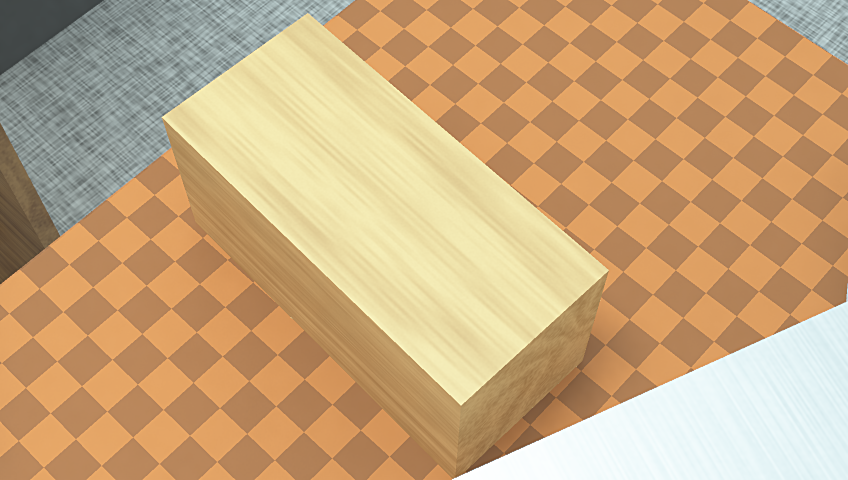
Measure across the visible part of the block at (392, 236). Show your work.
True size ~ 14.1 cm
Edge pixels: (227, 71), (548, 392)
Size in the image = sqrt((548 - 227)**2 + (392 - 71)**2) = 454 px
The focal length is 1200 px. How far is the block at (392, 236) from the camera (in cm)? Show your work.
Distance = focal length * true size / size in the image = 1200 * 14.1 / 454 = 37.3 cm
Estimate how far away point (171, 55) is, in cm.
164.0
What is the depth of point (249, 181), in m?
0.348
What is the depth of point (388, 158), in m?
0.352
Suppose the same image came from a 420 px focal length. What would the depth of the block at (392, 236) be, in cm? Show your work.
Distance = focal length * true size / size in the image = 420 * 14.1 / 454 = 13.0 cm
